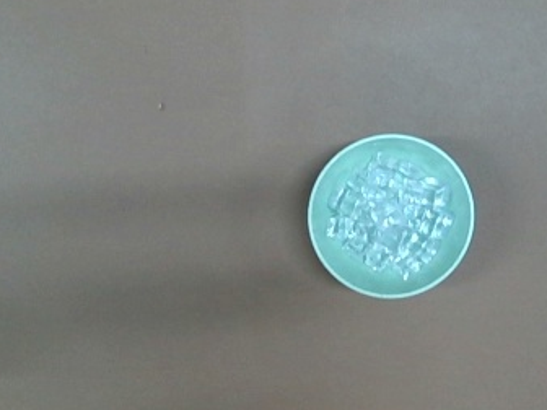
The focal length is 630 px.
Could a parallel gripper set to 3 inches close around the green bowl? Write 1 for yes and 0 for no. Answer: 0
Distance of the green bowl from the lens? Answer: 21.1 inches
